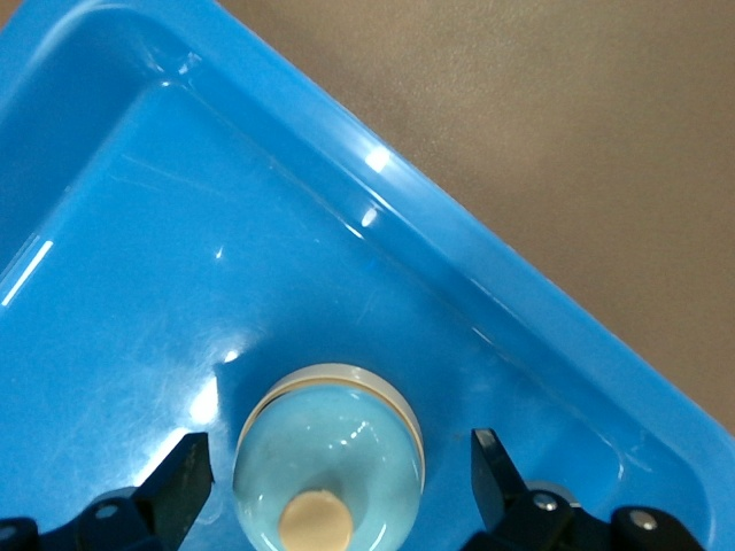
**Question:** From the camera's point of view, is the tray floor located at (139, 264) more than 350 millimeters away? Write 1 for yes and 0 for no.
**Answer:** 0

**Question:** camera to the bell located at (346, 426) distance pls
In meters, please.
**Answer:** 0.131 meters

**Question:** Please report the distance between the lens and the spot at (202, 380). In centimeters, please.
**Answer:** 16.2 centimeters

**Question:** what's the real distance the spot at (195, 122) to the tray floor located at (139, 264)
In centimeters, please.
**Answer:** 5.5 centimeters

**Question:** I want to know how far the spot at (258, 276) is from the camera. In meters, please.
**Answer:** 0.159 meters

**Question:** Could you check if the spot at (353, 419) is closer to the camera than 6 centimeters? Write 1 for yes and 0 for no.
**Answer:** 0

